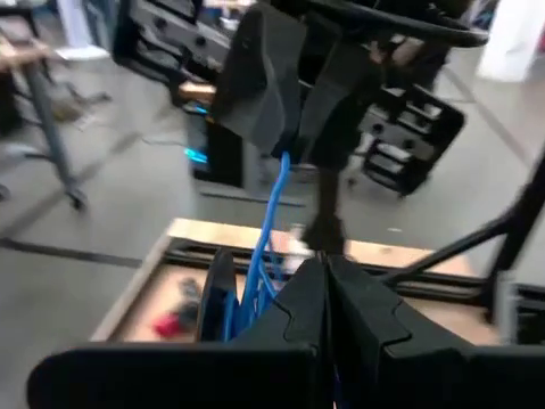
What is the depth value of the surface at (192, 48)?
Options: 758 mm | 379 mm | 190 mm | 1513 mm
190 mm
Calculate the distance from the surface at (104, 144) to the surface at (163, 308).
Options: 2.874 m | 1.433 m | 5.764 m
2.874 m
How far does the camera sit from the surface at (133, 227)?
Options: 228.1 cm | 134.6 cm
228.1 cm
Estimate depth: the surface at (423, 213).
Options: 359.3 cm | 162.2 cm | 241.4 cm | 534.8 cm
241.4 cm
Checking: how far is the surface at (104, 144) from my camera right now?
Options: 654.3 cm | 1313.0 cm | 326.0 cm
326.0 cm
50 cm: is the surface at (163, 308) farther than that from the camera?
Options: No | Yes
Yes
